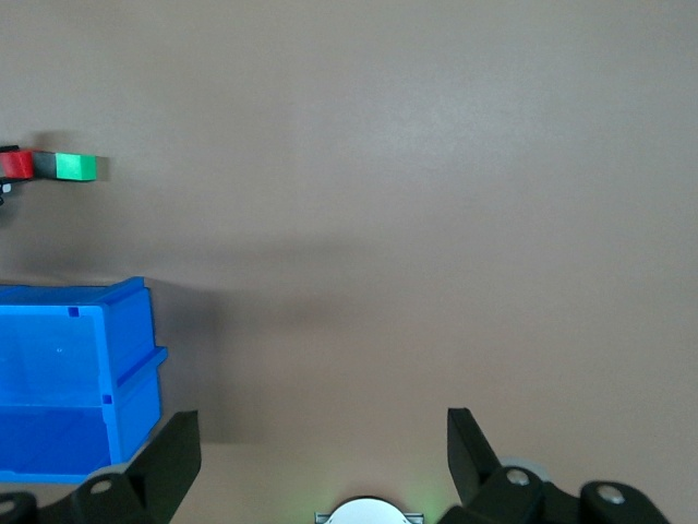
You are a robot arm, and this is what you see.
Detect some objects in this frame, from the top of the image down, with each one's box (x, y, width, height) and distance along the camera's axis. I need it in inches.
- red block: [0, 151, 34, 28]; 22.5 in
- green block: [56, 153, 41, 28]; 22.6 in
- blue plastic bin: [0, 277, 167, 206]; 27.4 in

